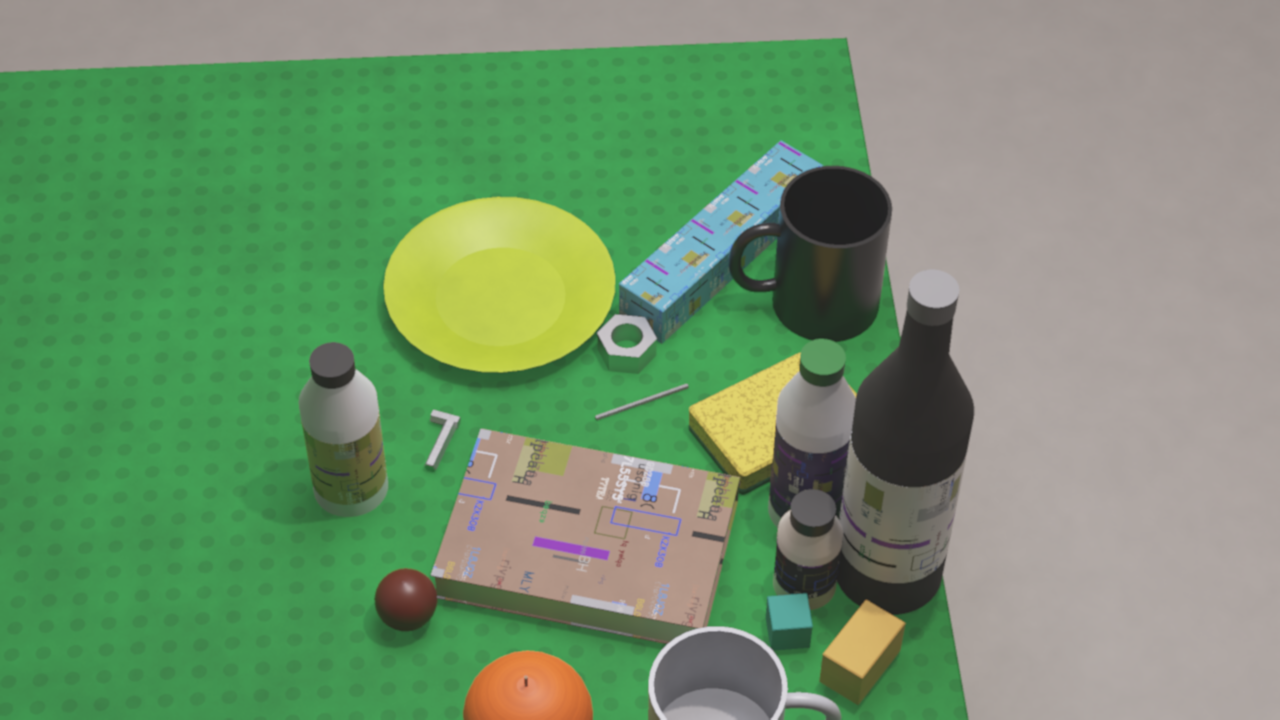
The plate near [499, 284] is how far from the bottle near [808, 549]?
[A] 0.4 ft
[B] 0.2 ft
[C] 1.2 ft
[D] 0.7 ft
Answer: [C] 1.2 ft
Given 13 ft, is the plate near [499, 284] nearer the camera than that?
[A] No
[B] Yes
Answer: [B] Yes
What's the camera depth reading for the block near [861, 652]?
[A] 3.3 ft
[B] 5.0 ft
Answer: [B] 5.0 ft
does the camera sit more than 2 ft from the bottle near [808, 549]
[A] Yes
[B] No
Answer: [A] Yes
